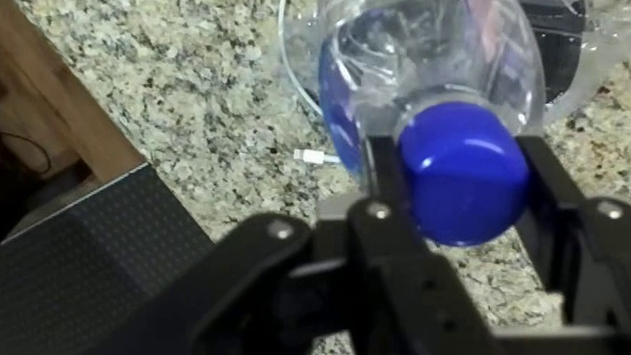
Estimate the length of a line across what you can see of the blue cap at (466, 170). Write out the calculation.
True span ≈ 3.5 cm
Edge pixels: (452, 102), (481, 243)
Apparent span = √((481 − 452)² + (243 − 102)²) = 144 px
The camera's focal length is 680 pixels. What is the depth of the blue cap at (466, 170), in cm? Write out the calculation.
Distance from the camera = focal length × true span / apparent span = 680 × 3.5 / 144 = 16.5 cm
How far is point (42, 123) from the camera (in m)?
1.378
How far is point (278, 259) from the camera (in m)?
0.112
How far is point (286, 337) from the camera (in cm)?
11.9
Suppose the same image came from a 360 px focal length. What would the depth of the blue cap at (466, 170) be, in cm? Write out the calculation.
Distance from the camera = focal length × true span / apparent span = 360 × 3.5 / 144 = 8.8 cm
